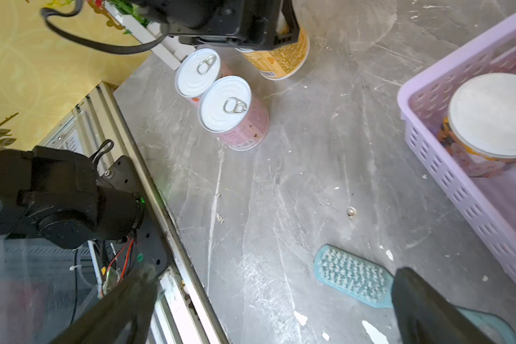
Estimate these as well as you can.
<question>Along the line the hand is pointing, how far ahead of the fingertips does the teal plastic brush at (350, 275) lie? Report lengths in centimetres.</question>
<answer>About 10.2 cm, forward only.</answer>
<question>To center the gripper on the teal plastic brush at (350, 275), go left or right?</question>
<answer>Should be right.</answer>
